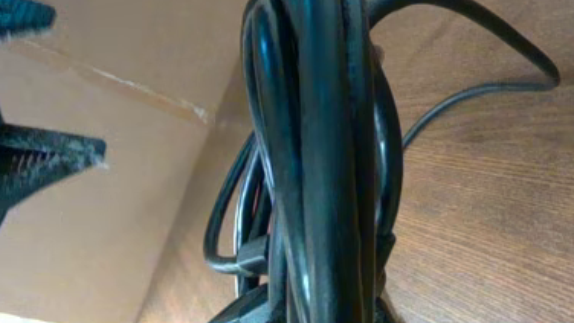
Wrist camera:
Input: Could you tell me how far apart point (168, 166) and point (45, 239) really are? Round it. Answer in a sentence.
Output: As the crow flies, point (168, 166) to point (45, 239) is 22 centimetres.
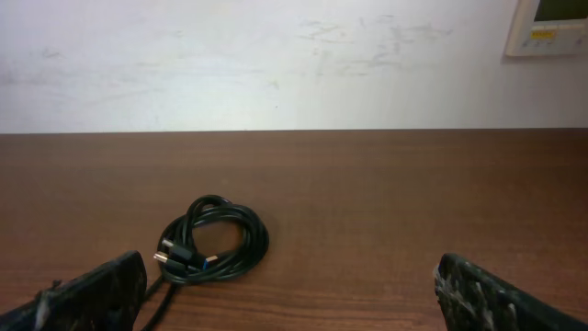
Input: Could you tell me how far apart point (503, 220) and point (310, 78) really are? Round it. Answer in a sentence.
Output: As the crow flies, point (503, 220) to point (310, 78) is 39 centimetres.
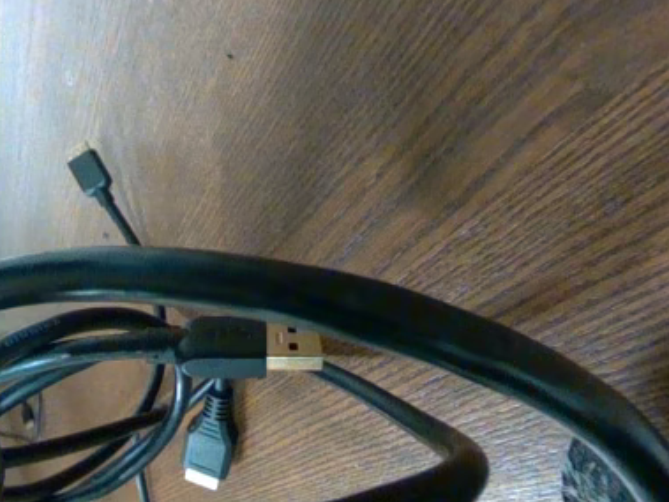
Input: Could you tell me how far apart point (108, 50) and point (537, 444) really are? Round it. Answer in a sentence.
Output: As the crow flies, point (108, 50) to point (537, 444) is 26 centimetres.
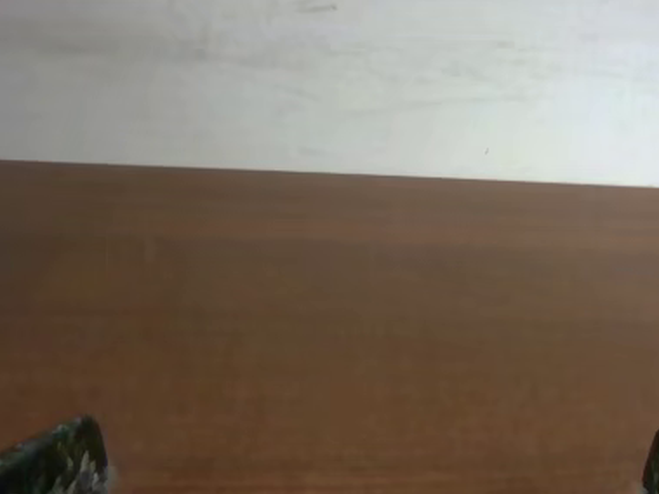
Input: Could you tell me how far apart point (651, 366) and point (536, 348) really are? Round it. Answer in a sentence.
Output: As the crow flies, point (651, 366) to point (536, 348) is 8 centimetres.
